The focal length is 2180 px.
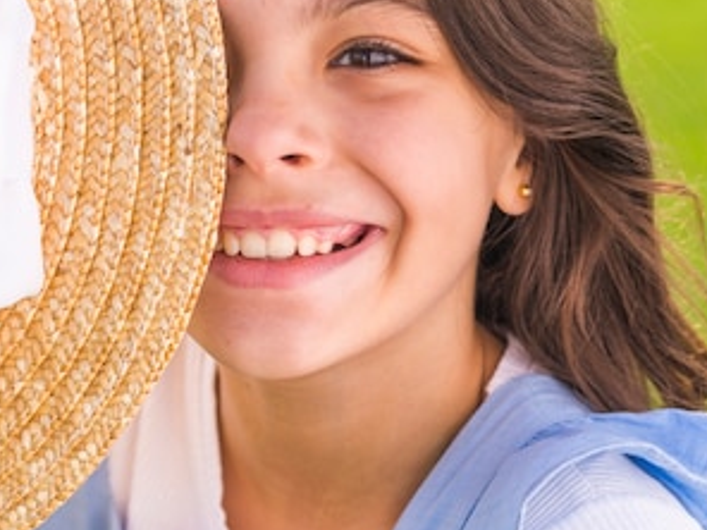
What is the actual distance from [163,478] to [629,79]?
682 millimetres

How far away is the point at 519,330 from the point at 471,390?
0.10 metres

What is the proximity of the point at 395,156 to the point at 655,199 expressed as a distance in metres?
0.50

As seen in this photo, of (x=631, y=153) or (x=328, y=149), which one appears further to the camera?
(x=631, y=153)

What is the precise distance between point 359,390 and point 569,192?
0.31m

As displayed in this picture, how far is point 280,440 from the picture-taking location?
207cm

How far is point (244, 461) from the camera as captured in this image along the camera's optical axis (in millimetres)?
2137

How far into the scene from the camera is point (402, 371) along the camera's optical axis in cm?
202

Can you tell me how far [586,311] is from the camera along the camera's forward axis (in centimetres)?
217

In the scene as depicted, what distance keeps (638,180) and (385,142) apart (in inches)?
16.3

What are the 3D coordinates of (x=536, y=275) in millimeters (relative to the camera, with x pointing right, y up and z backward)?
(180, -11, -2145)

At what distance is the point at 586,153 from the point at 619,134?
38mm

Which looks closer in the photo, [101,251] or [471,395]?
[101,251]

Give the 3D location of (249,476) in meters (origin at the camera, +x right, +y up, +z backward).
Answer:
(-0.10, -0.21, -2.13)

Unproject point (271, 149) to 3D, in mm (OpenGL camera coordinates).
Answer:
(-65, 92, -1733)

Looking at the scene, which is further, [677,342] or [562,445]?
[677,342]

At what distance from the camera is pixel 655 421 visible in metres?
1.90

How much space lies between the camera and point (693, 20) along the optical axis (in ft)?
24.2

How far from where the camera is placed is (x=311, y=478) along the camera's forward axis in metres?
2.06

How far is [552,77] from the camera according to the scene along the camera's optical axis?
1986 mm

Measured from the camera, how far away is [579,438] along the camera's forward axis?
188cm
